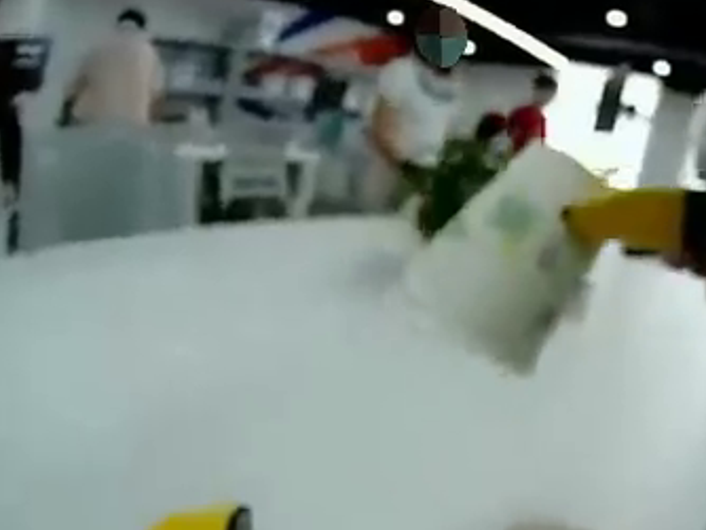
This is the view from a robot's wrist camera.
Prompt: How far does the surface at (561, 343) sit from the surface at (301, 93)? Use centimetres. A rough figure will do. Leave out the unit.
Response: 517

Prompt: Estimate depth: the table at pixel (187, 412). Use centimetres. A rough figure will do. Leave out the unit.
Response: 45

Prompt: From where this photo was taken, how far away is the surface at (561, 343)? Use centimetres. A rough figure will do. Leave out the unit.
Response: 71

